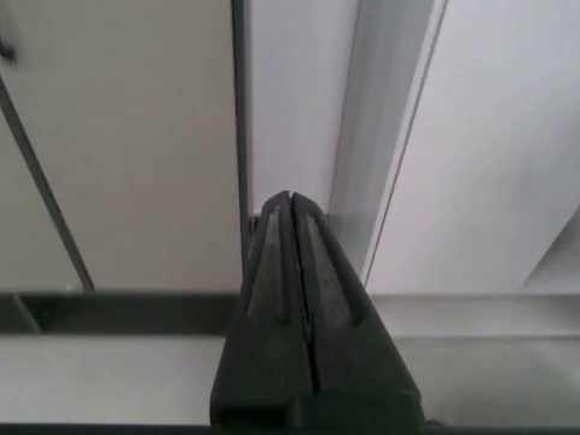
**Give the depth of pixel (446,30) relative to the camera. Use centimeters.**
35.1 centimeters from the camera.

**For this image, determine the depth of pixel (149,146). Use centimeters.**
Somewhere near 40.9 centimeters.

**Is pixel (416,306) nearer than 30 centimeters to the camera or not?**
no

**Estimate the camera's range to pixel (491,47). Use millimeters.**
Estimated at 362 millimeters.

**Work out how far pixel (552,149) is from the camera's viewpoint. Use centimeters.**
That's 43.6 centimeters.

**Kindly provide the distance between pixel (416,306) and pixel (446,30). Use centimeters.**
Around 47.9 centimeters.

